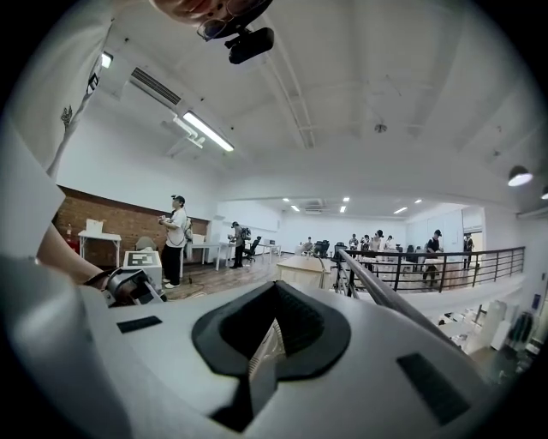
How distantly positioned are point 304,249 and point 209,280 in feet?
8.965

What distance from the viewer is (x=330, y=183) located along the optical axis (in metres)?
2.602

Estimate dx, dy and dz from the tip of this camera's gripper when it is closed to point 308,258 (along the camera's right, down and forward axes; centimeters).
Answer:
(69.6, 78.9, 248.1)

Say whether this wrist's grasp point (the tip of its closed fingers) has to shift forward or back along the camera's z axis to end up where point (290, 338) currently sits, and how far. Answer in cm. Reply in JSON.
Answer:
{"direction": "back", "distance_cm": 3.6}

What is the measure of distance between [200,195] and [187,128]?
203.3 centimetres

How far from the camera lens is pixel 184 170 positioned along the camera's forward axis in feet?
9.562

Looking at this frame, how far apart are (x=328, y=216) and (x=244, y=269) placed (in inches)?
147.60

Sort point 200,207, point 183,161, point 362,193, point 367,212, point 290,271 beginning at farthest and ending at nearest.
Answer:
point 367,212
point 200,207
point 183,161
point 362,193
point 290,271

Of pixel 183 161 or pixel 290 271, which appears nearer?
pixel 290 271

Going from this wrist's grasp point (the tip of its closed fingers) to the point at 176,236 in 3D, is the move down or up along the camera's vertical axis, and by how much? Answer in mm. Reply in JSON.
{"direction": "down", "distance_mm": 257}

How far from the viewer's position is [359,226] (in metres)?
4.642

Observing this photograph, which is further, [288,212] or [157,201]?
[288,212]

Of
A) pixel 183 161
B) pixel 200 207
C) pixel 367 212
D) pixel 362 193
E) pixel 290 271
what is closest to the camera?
pixel 290 271

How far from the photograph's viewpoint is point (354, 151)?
95.94 inches

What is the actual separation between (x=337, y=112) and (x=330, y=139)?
2.596 feet

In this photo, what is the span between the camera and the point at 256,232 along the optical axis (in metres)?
5.182

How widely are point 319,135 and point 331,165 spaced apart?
79.7 cm

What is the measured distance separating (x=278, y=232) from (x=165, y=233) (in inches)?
162.45

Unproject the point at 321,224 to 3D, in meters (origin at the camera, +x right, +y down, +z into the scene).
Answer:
(1.865, 0.243, 5.084)

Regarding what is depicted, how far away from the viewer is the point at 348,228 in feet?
15.585

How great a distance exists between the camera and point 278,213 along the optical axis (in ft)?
18.729

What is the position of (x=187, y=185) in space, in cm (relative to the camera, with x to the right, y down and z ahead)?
(-238.1, -88.5, 305.4)

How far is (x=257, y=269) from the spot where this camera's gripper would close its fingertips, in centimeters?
418.3

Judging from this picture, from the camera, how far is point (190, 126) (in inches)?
75.08

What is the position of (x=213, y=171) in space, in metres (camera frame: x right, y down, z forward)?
(-1.944, -1.478, 3.680)

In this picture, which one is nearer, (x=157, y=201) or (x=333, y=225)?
(x=157, y=201)

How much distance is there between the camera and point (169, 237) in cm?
186.7
